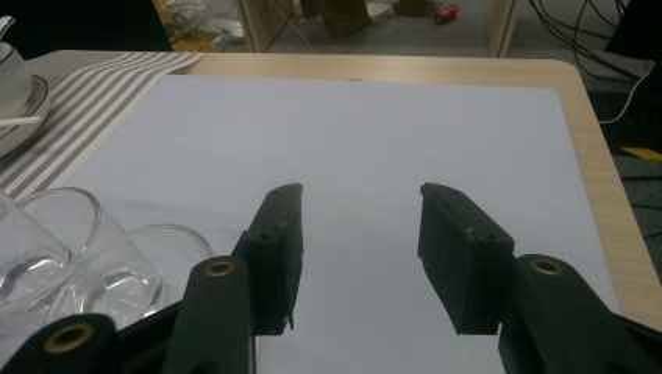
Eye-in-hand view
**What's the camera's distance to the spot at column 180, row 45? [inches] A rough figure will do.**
Roughly 76 inches from the viewpoint.

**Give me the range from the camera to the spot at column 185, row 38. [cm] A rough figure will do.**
The camera is 198 centimeters from the spot at column 185, row 38.

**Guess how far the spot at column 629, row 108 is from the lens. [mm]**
Maybe 1190 millimeters.

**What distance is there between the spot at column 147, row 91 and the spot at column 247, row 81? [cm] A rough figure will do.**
Estimated: 13 centimeters.

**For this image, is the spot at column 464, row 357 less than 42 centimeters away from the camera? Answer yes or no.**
Yes.

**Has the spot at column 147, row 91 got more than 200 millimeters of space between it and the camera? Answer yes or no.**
Yes.

